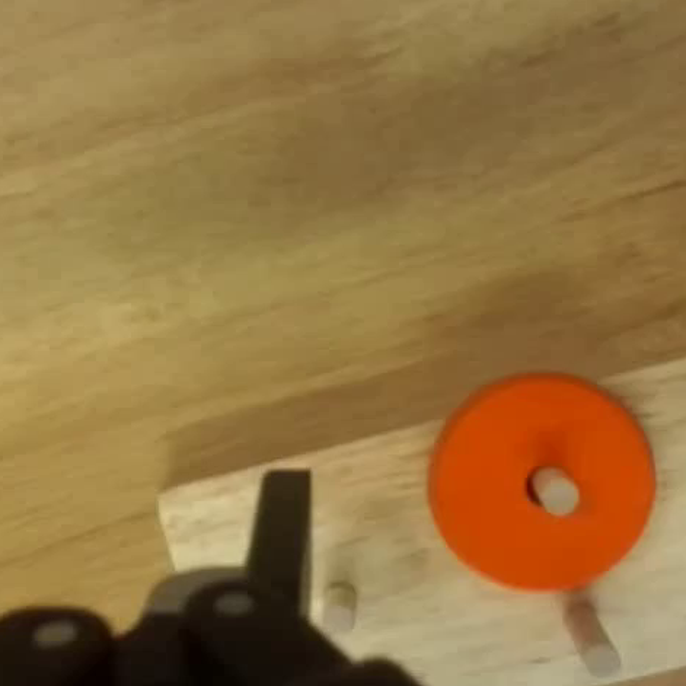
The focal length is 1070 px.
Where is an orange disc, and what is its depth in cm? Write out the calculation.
Pixel: (538, 423)
Endpoints: (428, 482), (654, 482)
Size in the image = 654 − 428 = 226 px
Real size ≈ 3.8 cm
Distance from the camera = focal length × real size ÷ size in the image = 1070 × 3.8 ÷ 226 = 18.0 cm
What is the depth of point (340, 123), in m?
0.188
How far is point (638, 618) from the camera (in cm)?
19.5
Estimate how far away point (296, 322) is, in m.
0.193
